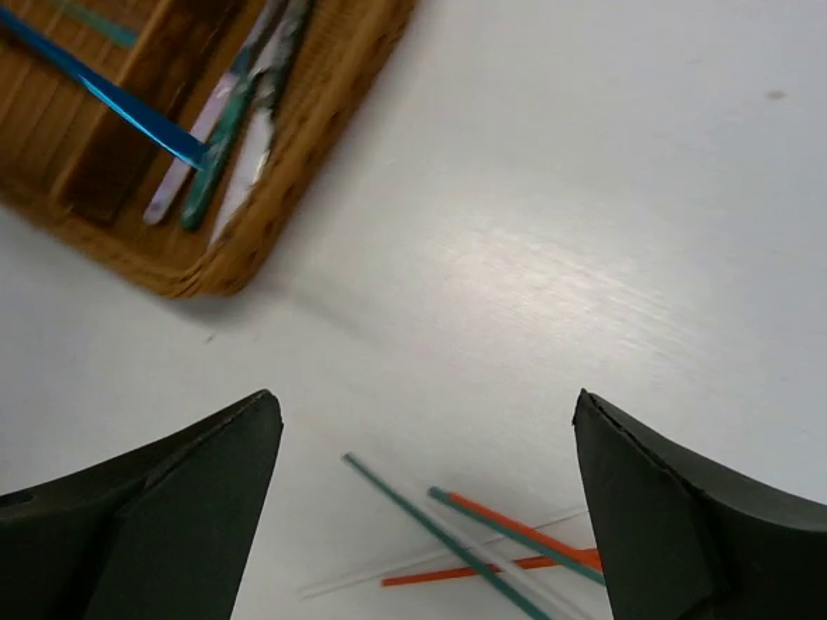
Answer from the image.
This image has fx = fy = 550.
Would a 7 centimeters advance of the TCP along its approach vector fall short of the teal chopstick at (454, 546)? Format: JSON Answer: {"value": false}
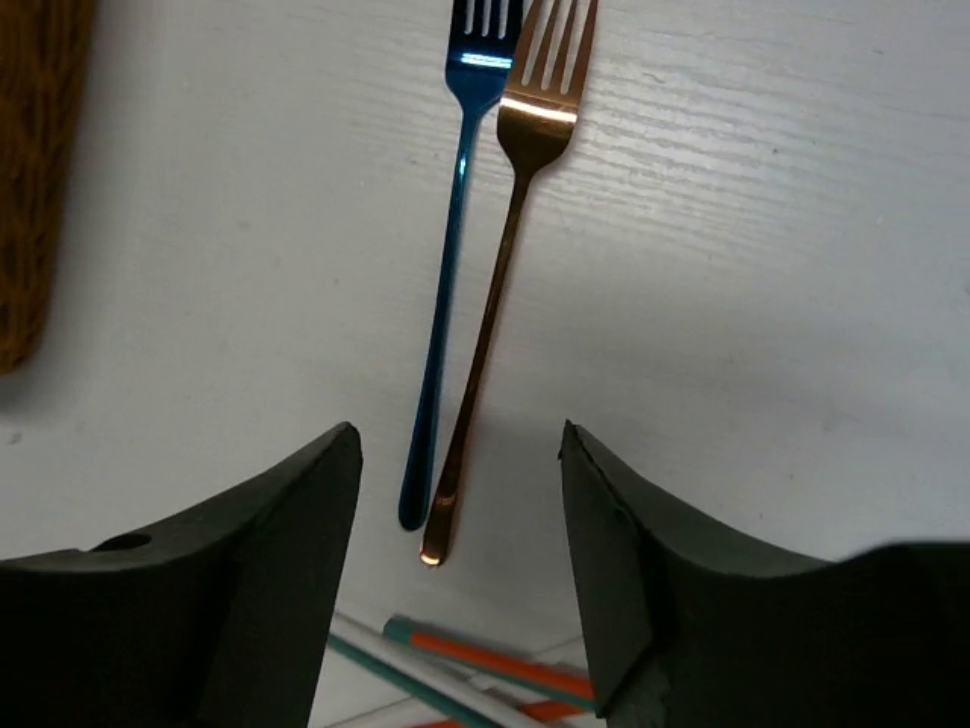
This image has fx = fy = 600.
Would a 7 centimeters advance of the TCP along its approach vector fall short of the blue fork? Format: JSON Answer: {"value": true}
